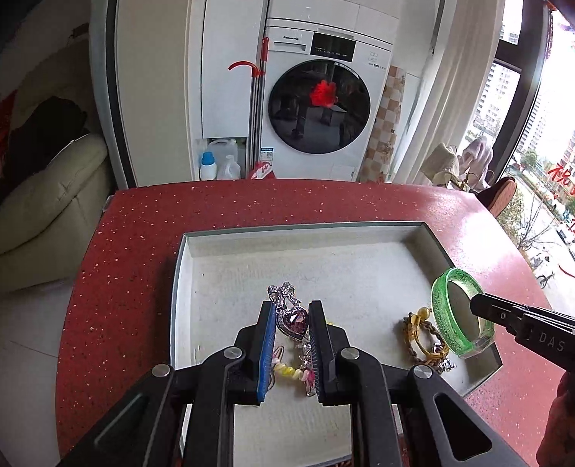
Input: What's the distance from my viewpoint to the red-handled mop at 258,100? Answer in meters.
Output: About 0.780 m.
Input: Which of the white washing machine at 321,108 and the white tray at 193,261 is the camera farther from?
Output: The white washing machine.
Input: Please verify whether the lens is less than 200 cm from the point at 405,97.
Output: Yes.
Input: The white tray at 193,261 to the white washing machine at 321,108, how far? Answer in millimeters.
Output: About 1022 mm.
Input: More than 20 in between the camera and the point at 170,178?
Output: Yes.
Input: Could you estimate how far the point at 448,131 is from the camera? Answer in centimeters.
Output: About 85.3 cm.
